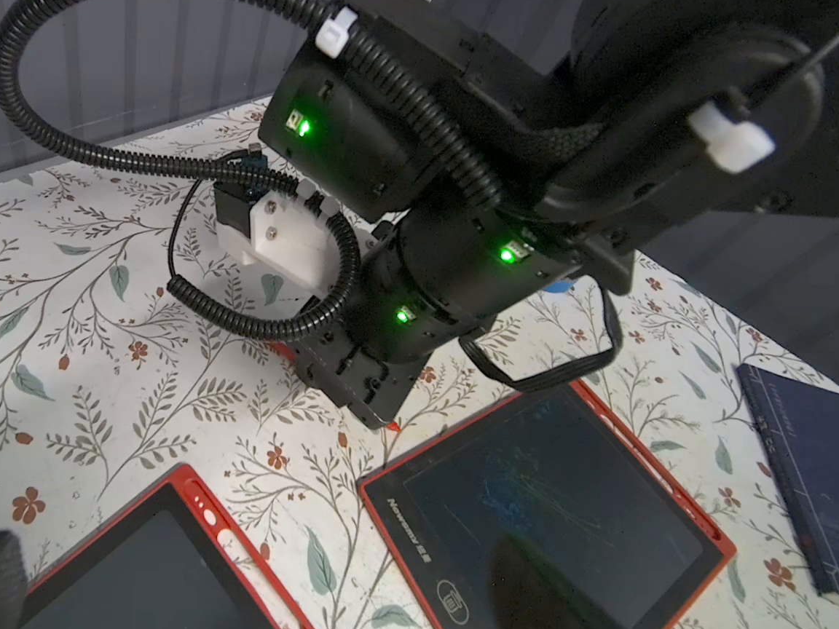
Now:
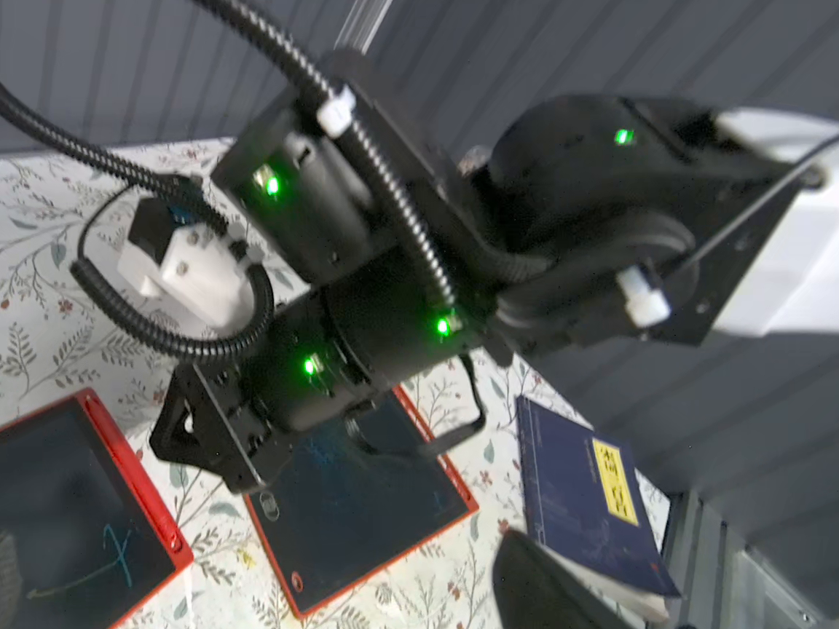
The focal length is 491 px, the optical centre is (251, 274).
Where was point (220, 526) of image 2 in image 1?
out of view
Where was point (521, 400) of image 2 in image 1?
[745, 370]
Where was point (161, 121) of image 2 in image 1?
[215, 83]
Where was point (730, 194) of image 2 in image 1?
moved
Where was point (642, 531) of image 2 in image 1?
out of view
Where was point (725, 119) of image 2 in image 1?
moved
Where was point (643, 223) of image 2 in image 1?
moved
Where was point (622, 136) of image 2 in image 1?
moved
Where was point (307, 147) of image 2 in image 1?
moved
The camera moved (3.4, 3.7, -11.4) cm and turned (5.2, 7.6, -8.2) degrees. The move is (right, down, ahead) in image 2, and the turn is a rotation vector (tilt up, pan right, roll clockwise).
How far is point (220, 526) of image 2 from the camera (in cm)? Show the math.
Match in image 1: out of view, so can't triangulate
Depth: about 35.5 cm
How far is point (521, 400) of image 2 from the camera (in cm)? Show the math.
Match in image 1: (745, 370)
Lens distortion: small
With the camera's turn undone = (745, 370) rotated by (-5.2, -7.6, 8.2) degrees = (620, 464)
Shift in x = 620 - 521 = 99 px
Pixels from centre = 620 - 251 = 369 px
Depth = (focal length * move right - pixels from centre * move ahead) / shift = (491 * 3.4 - 369 * (-11.4)) / 99 = (1669.4 - (-4206.6)) / 99 = 5876 / 99 = 59.4 cm
